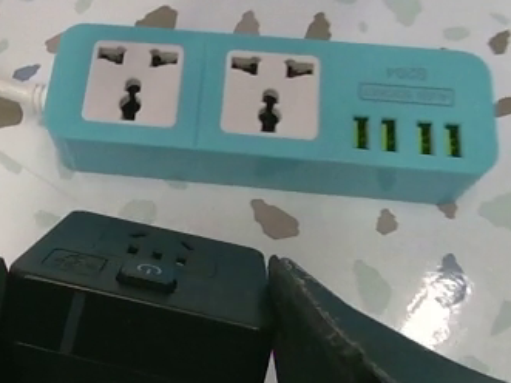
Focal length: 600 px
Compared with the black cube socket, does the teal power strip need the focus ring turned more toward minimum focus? no
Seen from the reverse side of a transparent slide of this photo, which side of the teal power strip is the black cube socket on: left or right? right
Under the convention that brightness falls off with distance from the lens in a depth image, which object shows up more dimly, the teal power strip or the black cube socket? the teal power strip
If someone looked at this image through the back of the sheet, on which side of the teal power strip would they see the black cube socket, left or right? right
